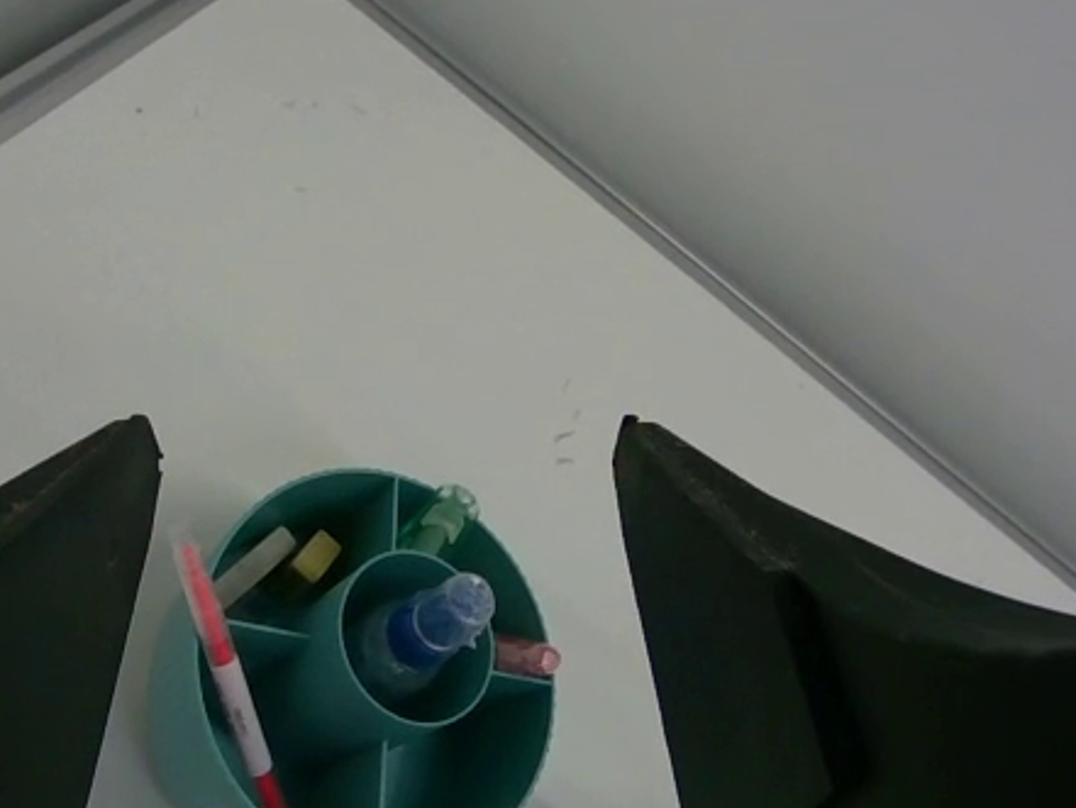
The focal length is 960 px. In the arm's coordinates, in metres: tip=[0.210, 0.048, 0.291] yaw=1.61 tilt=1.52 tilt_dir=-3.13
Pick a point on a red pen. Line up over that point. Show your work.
Red pen: pixel (230, 674)
Spot straight below the gripper: (28, 790)
Gap right in the picture ≈ 0.044 m
Gap up in the picture ≈ 0.024 m
Picture right, in the arm's axes = (cos(yaw), sin(yaw)) = (cos(1.61), sin(1.61)) = (-0.039, 0.999)
Picture up, in the arm's axes = (-sin(yaw), cos(yaw)) = (-0.999, -0.039)
Move = gap right * picture right + gap up * picture up = 0.044 * (-0.039, 0.999) + 0.024 * (-0.999, -0.039) = (-0.026, 0.043) m
Target = tip + move = (0.210, 0.048) + (-0.026, 0.043) = (0.184, 0.091) m
Length of the move = sqrt((-0.026)^2 + 0.043^2) = 0.050 m
Lined up to begin with (within 0.02 m)? 0.050 >= 0.02, so no
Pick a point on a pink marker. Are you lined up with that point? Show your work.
Pink marker: pixel (525, 660)
Spot straight below the gripper: (28, 790)
Gap right in the picture ≈ 0.160 m
Gap up in the picture ≈ 0.045 m
Picture right, in the arm's axes = (cos(yaw), sin(yaw)) = (cos(1.61), sin(1.61)) = (-0.039, 0.999)
Picture up, in the arm's axes = (-sin(yaw), cos(yaw)) = (-0.999, -0.039)
Move = gap right * picture right + gap up * picture up = 0.160 * (-0.039, 0.999) + 0.045 * (-0.999, -0.039) = (-0.051, 0.158) m
Target = tip + move = (0.210, 0.048) + (-0.051, 0.158) = (0.159, 0.206) m
Length of the move = sqrt((-0.051)^2 + 0.158^2) = 0.166 m
Lined up (within 0.02 m)? 0.166 >= 0.02, so no
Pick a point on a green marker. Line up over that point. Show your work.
Green marker: pixel (442, 516)
Spot straight below the gripper: (28, 790)
Gap right in the picture ≈ 0.124 m
Gap up in the picture ≈ 0.098 m
Picture right, in the arm's axes = (cos(yaw), sin(yaw)) = (cos(1.61), sin(1.61)) = (-0.039, 0.999)
Picture up, in the arm's axes = (-sin(yaw), cos(yaw)) = (-0.999, -0.039)
Move = gap right * picture right + gap up * picture up = 0.124 * (-0.039, 0.999) + 0.098 * (-0.999, -0.039) = (-0.103, 0.120) m
Target = tip + move = (0.210, 0.048) + (-0.103, 0.120) = (0.107, 0.168) m
Length of the move = sqrt((-0.103)^2 + 0.120^2) = 0.158 m
Lined up to begin with (within 0.02 m)? 0.158 >= 0.02, so no
